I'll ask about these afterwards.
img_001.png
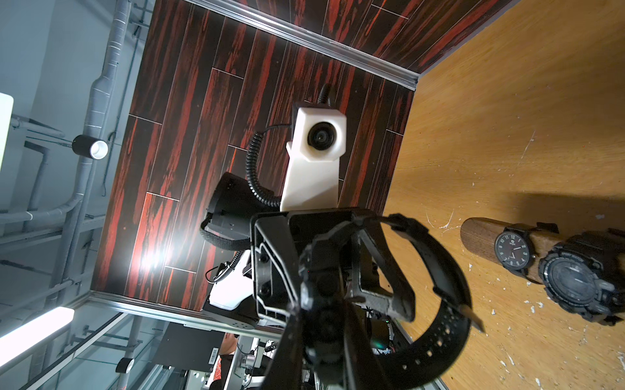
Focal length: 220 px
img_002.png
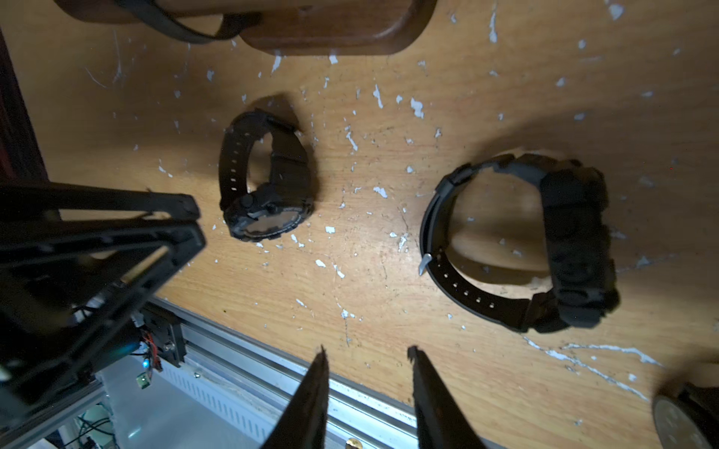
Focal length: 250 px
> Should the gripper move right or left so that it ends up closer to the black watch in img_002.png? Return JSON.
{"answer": "right"}
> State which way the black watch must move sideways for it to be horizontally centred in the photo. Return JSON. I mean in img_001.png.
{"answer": "left"}
